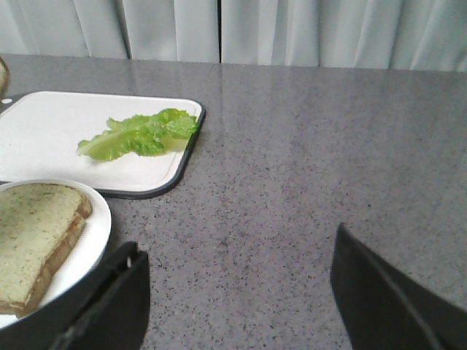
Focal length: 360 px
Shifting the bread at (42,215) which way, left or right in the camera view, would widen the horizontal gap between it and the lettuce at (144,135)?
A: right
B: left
B
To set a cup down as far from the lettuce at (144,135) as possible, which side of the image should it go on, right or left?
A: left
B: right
B
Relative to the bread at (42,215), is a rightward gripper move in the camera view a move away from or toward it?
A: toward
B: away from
B
